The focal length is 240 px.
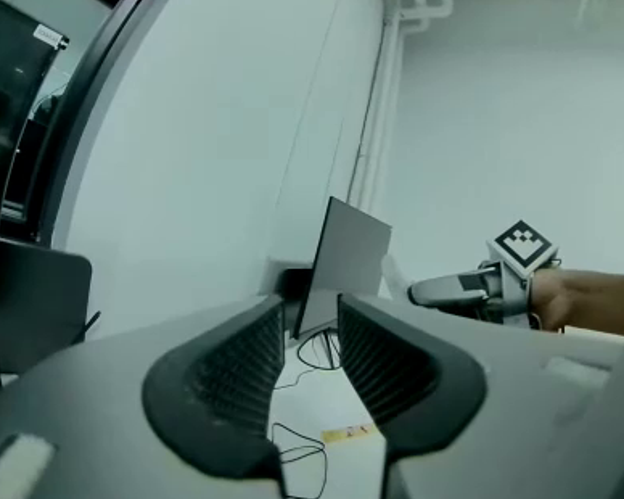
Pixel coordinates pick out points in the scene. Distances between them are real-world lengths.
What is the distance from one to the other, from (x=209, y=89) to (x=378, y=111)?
1.052 metres

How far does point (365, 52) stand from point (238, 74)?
3.272ft

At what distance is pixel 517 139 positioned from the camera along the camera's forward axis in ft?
3.612

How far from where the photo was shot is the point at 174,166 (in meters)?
0.444

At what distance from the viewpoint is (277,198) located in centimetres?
76.3

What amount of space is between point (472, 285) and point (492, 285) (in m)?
0.027

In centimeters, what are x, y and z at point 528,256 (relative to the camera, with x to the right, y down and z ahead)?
(23.7, 2.2, 22.1)

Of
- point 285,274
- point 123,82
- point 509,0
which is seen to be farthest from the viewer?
point 509,0

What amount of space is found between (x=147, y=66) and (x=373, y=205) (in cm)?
122.9

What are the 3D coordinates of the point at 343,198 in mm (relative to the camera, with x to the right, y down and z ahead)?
(159, -251, 1198)

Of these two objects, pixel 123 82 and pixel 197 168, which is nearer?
pixel 123 82

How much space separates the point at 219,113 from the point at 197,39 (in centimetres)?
17.6

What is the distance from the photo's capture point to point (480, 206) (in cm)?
122.8

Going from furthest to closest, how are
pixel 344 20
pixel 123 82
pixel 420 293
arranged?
1. pixel 344 20
2. pixel 123 82
3. pixel 420 293

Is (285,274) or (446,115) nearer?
(285,274)

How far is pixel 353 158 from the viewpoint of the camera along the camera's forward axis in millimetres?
1200

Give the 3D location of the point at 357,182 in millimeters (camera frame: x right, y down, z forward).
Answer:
(244, -346, 1232)

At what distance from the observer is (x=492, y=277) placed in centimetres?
24.1

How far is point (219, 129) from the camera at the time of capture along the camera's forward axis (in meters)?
0.502

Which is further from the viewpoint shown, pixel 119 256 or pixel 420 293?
pixel 119 256

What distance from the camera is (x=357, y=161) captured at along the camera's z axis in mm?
1233

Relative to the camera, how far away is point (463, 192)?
1262mm

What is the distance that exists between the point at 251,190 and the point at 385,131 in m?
1.034
